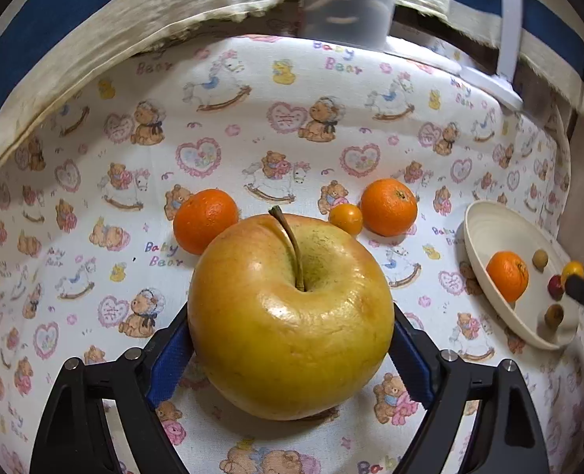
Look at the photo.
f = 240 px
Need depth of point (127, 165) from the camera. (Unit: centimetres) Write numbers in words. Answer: Sixteen centimetres
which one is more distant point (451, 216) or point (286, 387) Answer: Point (451, 216)
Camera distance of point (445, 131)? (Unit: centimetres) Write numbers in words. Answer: Eighteen centimetres
